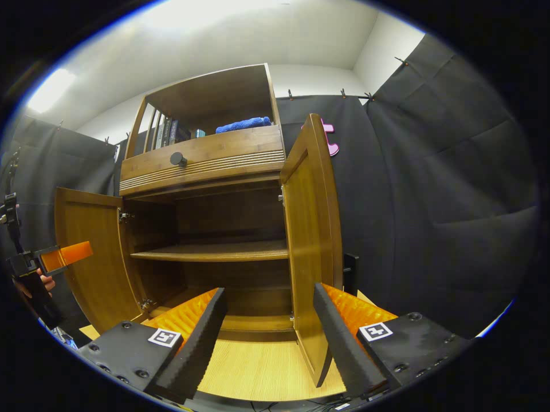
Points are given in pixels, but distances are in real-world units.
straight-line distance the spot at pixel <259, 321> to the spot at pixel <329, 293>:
0.332 m.
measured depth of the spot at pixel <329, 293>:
0.104 m.
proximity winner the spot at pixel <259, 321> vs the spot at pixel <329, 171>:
The spot at pixel <329, 171>.
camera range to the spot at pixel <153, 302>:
0.324 m.
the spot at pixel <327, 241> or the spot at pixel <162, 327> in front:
The spot at pixel <162, 327>.
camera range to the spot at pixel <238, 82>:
0.368 m.
